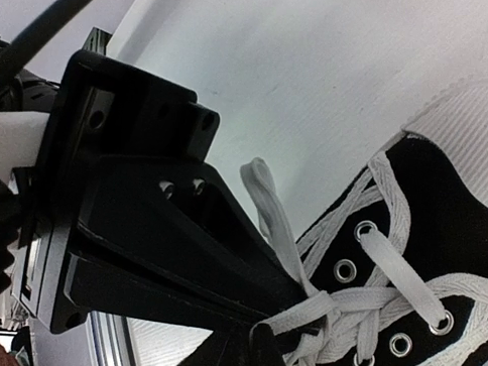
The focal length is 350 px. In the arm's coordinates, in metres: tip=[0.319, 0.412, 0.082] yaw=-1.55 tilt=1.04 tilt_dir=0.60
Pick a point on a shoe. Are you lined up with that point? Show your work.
Shoe: pixel (443, 260)
Spot straight below the gripper: (260, 334)
Gap right in the image ~ 0.045 m
Gap up in the image ~ 0.019 m
Image right, in the arm's axes = (cos(yaw), sin(yaw)) = (cos(-1.55), sin(-1.55)) = (0.021, -1.000)
Image up, in the arm's axes = (-sin(yaw), cos(yaw)) = (1.000, 0.021)
Move = gap right * image right + gap up * image up = 0.045 * (0.021, -1.000) + 0.019 * (1.000, 0.021) = (0.020, -0.045) m
New position = tip + move = (0.319, 0.412) + (0.020, -0.045) = (0.339, 0.367) m
Length of the move = sqrt(0.020**2 + (-0.045)**2) = 0.049 m
Lined up (within 0.02 m)? 0.049 >= 0.02, so no
